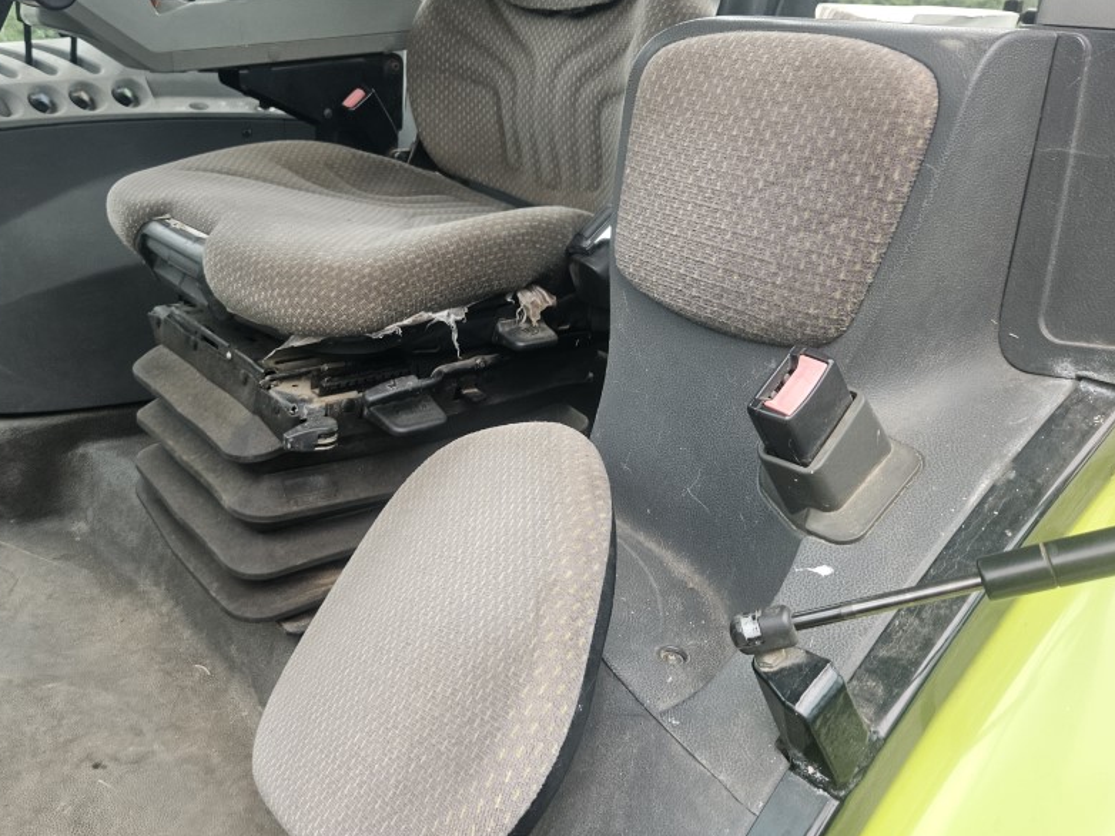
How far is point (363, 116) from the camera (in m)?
1.442
